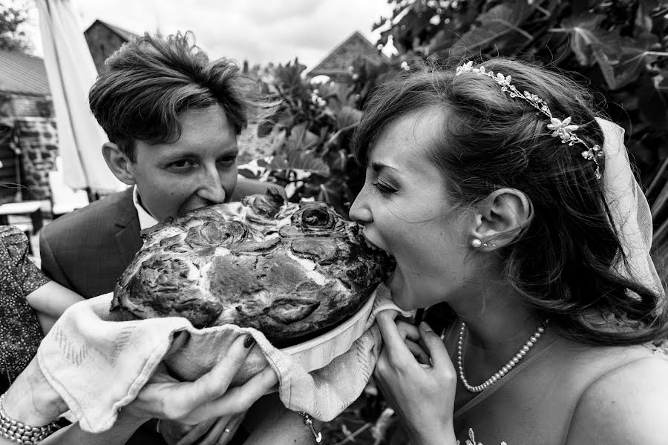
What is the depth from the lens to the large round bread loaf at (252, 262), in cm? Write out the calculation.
Edge pixels: (142, 233), (386, 279)
True size across the view ≈ 18.8 cm
Apparent size = √((386 - 142)² + (279 - 233)²) = 248 px
Focal length ≈ 470 px
Distance = focal length × true size / apparent size = 470 × 18.8 / 248 = 35.6 cm
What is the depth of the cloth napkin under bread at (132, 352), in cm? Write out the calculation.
Edge pixels: (37, 350), (360, 394)
True size across the view ≈ 23.3 cm
Apparent size = √((360 - 37)² + (394 - 350)²) = 326 px
Distance = focal length × true size / apparent size = 470 × 23.3 / 326 = 33.6 cm
